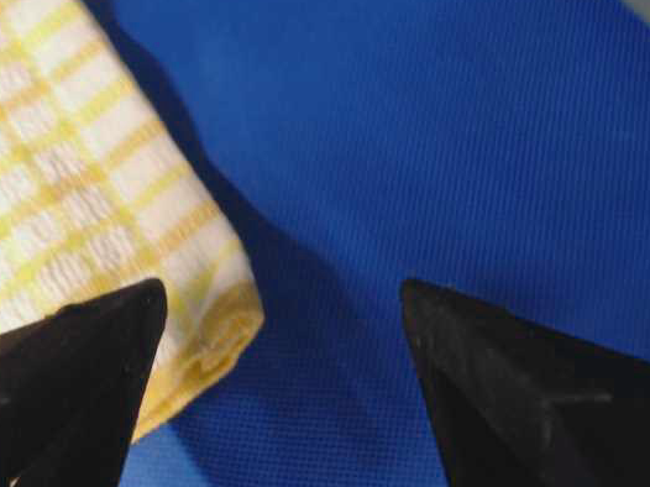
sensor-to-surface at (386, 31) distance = 21.4 centimeters
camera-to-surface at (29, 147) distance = 19.8 centimeters
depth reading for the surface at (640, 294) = 18.7 centimeters
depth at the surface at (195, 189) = 19.2 centimeters
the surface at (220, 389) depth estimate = 18.7 centimeters
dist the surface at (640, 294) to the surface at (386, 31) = 9.2 centimeters
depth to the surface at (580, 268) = 19.0 centimeters
